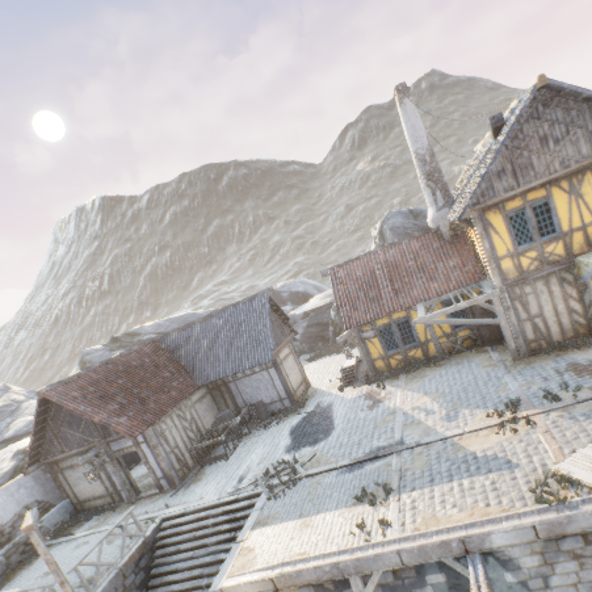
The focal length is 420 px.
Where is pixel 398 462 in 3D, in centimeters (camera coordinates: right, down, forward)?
(310, 505, 1200)

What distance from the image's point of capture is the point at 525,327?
49.7 ft

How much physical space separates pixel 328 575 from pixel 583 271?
490 inches

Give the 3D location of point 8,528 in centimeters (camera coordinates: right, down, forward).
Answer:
(-1174, 961, 1726)

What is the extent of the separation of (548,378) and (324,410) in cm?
957

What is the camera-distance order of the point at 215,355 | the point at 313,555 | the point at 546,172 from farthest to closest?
the point at 215,355
the point at 546,172
the point at 313,555

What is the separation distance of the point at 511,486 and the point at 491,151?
11.5m

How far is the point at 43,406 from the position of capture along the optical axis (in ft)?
57.7

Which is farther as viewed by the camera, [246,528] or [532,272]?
[532,272]

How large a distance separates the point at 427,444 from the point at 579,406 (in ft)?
14.3

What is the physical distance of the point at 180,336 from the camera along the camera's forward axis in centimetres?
2366

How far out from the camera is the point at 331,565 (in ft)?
29.6

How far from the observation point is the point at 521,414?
38.0ft

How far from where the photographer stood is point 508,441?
35.0 ft

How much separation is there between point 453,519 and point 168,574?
33.7 ft

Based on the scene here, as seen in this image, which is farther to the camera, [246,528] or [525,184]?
[525,184]

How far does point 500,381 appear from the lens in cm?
1432

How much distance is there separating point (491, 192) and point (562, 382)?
22.3 feet

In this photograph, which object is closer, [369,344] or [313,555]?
[313,555]

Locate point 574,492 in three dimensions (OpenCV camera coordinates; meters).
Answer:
(5.81, 4.11, 7.97)

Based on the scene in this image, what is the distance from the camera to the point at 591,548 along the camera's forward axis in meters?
7.52

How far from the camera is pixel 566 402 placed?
11.2 meters

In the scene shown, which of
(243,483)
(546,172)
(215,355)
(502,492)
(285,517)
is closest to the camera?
(502,492)
